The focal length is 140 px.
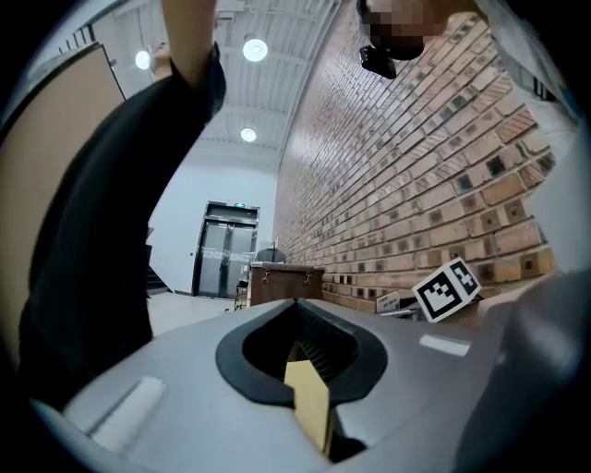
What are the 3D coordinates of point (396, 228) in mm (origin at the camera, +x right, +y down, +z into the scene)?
(381, -22, 461)

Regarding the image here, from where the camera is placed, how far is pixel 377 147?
0.562m

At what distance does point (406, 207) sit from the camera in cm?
42.3

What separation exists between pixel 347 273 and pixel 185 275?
15.236ft

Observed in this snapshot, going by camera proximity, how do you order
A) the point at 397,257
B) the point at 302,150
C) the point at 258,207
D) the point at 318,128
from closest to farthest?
the point at 397,257, the point at 318,128, the point at 302,150, the point at 258,207

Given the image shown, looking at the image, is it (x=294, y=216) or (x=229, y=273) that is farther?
(x=229, y=273)

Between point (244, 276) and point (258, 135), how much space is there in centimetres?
507.4

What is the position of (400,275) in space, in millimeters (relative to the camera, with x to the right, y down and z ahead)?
(372, 148, 420)

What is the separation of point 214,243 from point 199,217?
98.4 centimetres

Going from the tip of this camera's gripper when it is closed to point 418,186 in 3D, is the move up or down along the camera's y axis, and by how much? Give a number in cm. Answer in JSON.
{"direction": "up", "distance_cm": 22.0}

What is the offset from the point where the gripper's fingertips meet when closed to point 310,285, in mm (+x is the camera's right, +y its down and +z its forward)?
(71, 220, 616)

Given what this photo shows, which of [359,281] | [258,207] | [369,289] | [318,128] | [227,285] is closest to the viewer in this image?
[369,289]

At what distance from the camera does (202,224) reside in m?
3.931

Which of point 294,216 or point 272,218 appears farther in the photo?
point 272,218

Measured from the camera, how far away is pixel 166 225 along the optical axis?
3518 millimetres

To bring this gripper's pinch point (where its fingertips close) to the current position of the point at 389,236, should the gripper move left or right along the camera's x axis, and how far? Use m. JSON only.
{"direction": "right", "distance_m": 0.360}

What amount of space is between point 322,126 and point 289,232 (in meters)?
1.519

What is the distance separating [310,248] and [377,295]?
0.807 meters

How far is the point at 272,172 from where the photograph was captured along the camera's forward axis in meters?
5.065

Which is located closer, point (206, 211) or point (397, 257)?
point (397, 257)

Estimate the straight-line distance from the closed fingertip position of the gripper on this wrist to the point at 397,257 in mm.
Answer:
497

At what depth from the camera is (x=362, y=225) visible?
65.4 cm

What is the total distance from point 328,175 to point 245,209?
4.019m

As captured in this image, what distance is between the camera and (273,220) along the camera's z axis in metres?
4.656

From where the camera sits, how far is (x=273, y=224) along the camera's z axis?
14.857 ft

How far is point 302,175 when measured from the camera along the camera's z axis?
1.822m

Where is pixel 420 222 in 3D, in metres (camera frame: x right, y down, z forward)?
(0.409, -0.041, 0.367)
